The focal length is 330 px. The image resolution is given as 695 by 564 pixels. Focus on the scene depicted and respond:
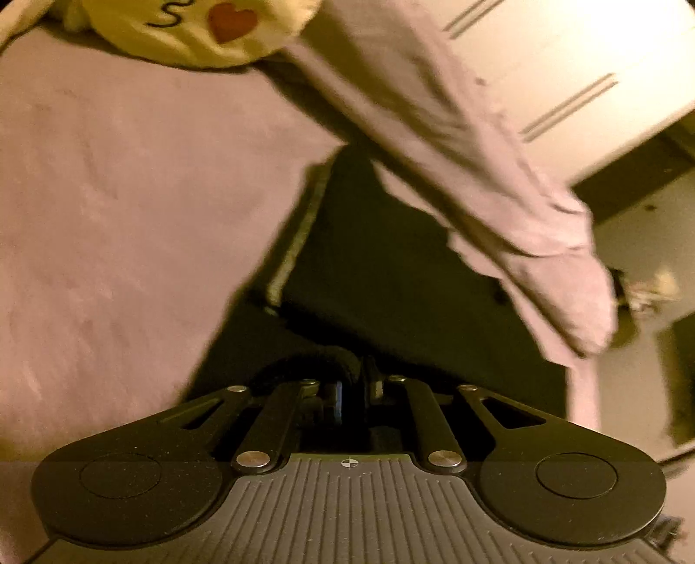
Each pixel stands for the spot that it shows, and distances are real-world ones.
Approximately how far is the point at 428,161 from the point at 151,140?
376 millimetres

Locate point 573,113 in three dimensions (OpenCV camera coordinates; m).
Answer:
(1.361, -1.045, 1.406)

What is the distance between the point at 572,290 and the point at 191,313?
2.415 feet

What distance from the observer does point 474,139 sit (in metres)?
0.435

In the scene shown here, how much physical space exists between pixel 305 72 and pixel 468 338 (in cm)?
39.8

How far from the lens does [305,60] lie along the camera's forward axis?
1.173 feet

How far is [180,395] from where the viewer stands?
6.95 inches

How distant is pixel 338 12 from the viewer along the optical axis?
0.308 metres

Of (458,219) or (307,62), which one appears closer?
(307,62)

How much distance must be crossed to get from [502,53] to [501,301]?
5.745ft

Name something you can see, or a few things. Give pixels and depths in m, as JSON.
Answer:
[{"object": "red heart", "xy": [232, 21], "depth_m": 0.253}, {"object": "pink fleecy bed cover", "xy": [108, 216], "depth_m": 0.184}, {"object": "black garment", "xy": [382, 269], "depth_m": 0.289}, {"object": "long pink pillow", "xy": [456, 143], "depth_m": 0.439}]

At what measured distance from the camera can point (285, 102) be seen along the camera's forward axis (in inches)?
14.91

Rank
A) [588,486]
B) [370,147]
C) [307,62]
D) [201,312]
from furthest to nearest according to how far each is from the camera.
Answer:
[370,147] → [307,62] → [201,312] → [588,486]

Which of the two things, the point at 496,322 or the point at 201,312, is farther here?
the point at 496,322

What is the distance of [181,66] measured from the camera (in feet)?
0.927

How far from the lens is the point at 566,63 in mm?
1199

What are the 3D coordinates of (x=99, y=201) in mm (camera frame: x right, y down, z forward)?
(-182, -62, 182)

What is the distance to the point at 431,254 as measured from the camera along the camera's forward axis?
0.362 metres
